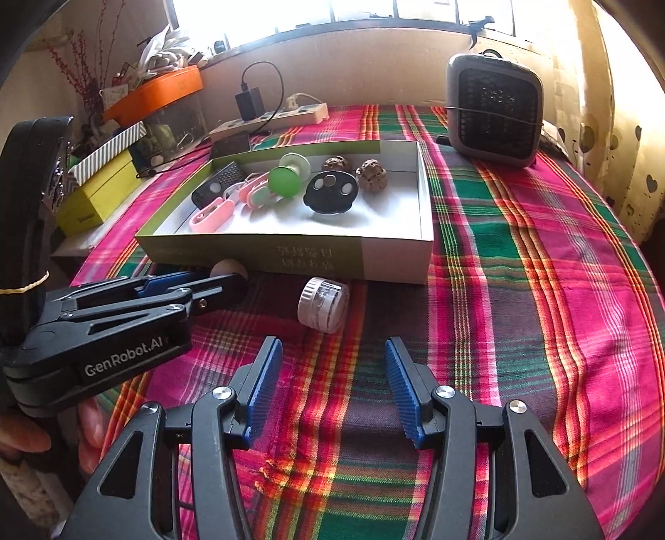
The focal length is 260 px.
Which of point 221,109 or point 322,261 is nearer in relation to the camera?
point 322,261

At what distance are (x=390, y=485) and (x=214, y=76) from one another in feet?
2.624

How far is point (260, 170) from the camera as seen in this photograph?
0.269 metres

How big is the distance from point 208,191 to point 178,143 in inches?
17.27

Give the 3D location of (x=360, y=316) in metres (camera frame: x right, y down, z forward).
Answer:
(0.017, 0.021, 0.142)

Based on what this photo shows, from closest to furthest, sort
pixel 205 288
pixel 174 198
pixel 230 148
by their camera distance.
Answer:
1. pixel 205 288
2. pixel 174 198
3. pixel 230 148

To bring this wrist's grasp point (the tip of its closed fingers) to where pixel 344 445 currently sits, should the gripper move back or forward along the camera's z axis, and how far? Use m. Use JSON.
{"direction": "back", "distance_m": 0.030}

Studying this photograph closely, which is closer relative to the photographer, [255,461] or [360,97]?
[255,461]

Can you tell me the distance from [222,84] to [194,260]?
0.602m

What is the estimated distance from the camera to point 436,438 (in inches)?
2.42

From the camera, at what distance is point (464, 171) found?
0.231 meters

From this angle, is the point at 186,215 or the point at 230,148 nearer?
the point at 186,215

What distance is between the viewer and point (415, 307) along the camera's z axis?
0.459ft

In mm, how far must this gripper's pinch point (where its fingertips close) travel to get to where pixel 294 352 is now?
22

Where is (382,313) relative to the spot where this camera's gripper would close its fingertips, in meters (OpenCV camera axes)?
(0.028, -0.017, 0.012)

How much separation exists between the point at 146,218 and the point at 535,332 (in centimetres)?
43.3

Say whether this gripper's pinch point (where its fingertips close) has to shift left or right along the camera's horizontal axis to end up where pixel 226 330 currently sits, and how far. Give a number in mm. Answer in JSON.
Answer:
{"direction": "left", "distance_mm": 67}

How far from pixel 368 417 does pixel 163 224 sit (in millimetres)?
245

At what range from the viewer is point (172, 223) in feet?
0.740

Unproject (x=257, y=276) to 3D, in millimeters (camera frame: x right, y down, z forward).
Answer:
(-51, -2, 175)

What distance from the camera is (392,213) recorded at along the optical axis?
0.194 meters

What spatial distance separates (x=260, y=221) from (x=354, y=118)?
1.067ft

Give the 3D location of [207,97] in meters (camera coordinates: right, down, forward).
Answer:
(-0.334, -0.492, 0.503)

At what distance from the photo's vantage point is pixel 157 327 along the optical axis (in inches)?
2.99

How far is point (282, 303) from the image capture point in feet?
0.514

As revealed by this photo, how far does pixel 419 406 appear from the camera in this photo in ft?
0.229

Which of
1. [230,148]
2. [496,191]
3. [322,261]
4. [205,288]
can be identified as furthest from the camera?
[230,148]
